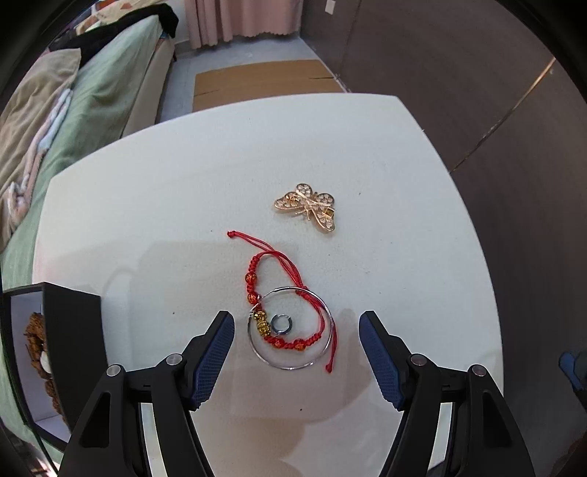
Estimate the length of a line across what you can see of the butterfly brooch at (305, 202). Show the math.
Actual size ≈ 3.5 cm
Edge pixels: (286, 193), (334, 216)
Size in pixels = √((334 - 286)² + (216 - 193)²) = 53 px
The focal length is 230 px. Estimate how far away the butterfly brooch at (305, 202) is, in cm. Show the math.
Distance from the camera = focal length × actual size / size in pixels = 230 × 3.5 / 53 = 15.2 cm
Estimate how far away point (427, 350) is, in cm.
12.7
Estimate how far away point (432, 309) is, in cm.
13.5
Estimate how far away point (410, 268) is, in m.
0.142
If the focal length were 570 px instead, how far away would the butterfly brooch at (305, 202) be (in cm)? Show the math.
Distance from the camera = focal length × actual size / size in pixels = 570 × 3.5 / 53 = 37.6 cm
